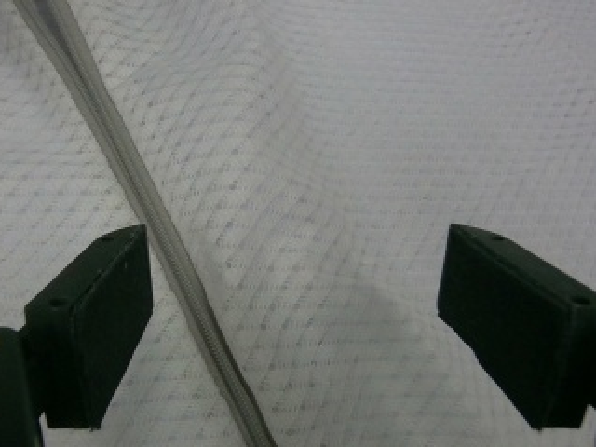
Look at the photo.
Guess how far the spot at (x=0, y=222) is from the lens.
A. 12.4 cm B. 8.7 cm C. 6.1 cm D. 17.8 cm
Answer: A
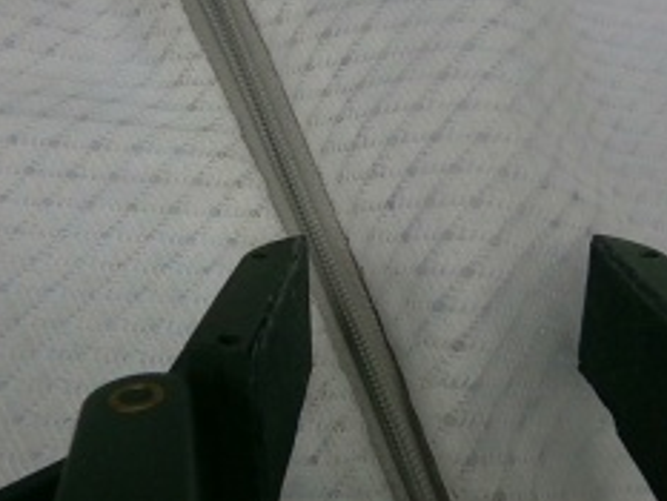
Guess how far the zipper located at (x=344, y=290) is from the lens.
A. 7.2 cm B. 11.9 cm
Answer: B
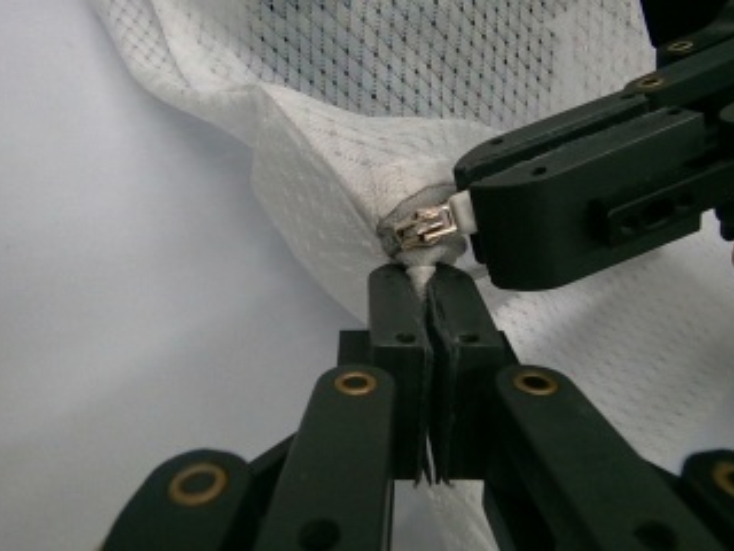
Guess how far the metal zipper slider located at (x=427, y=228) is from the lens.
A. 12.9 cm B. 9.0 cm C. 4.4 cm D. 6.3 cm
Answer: B
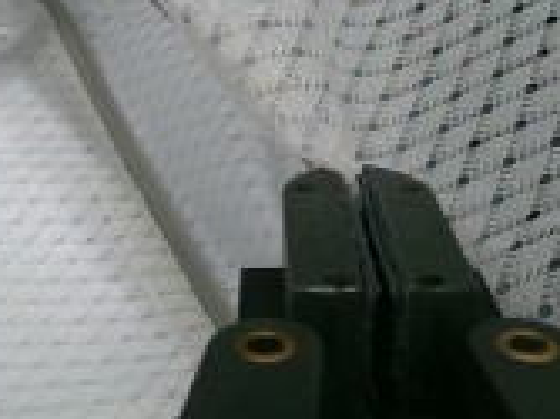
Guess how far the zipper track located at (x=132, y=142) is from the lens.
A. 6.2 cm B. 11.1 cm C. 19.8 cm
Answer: C
